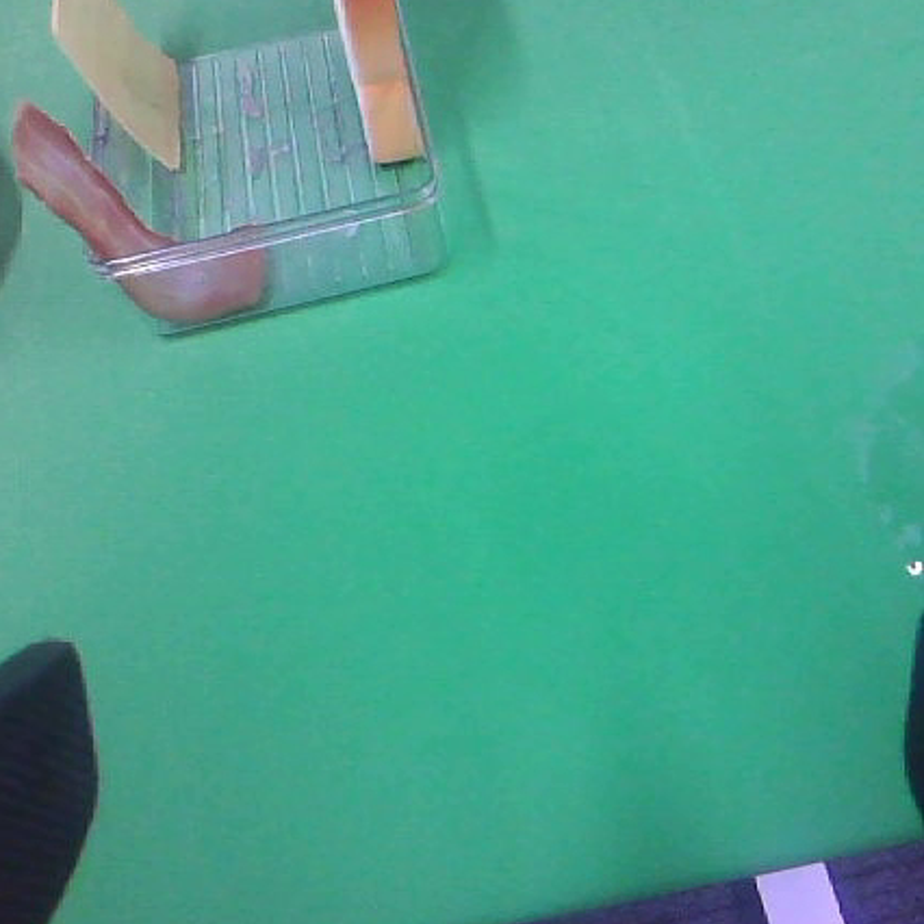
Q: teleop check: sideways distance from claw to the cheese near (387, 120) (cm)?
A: That's 3.1 centimetres to the left.
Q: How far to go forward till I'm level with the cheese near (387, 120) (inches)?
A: 14.0 inches forward.
